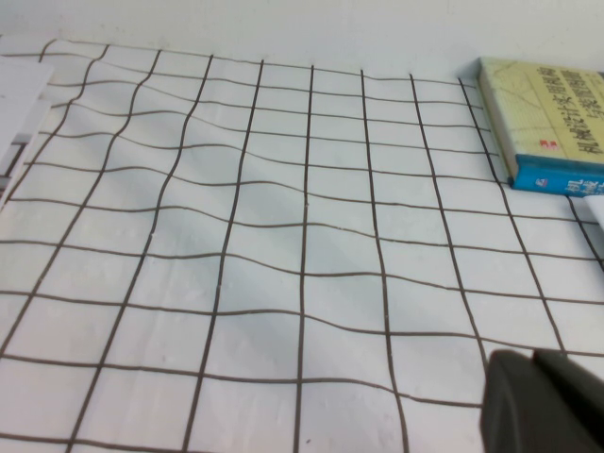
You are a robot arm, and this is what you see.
**Find the distance between point <481, 90> and the camera. Answer in cm. Digits only.**
51.9

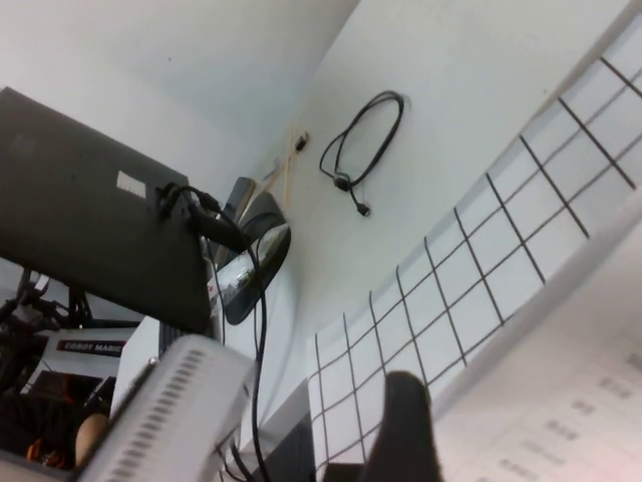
**Find the distance between point <295, 60> and the camera. Answer in cm. Digits only.**
124.1

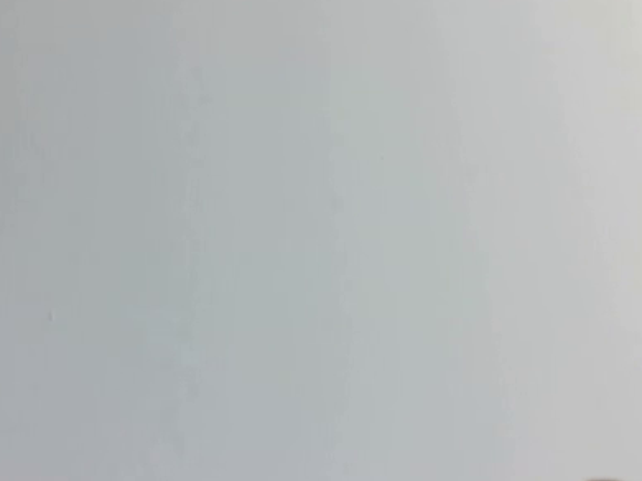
**Find the distance between point <167, 302> and the camera. Answer in cm. Digits only.**
54.4

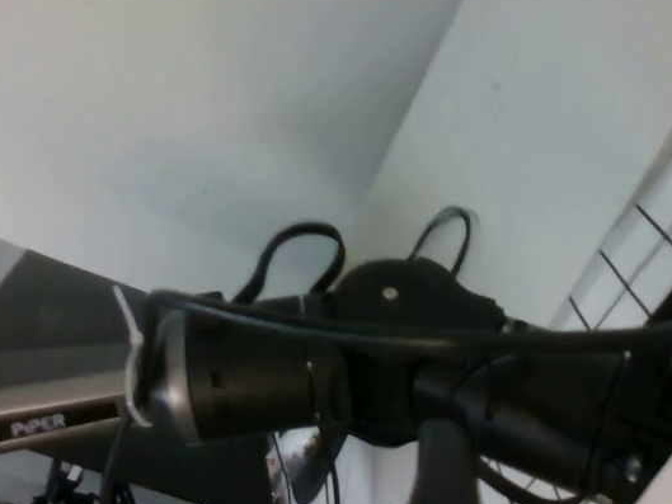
**Find the distance between point <590, 146> and the camera. Answer in cm. Digits only.**
60.2

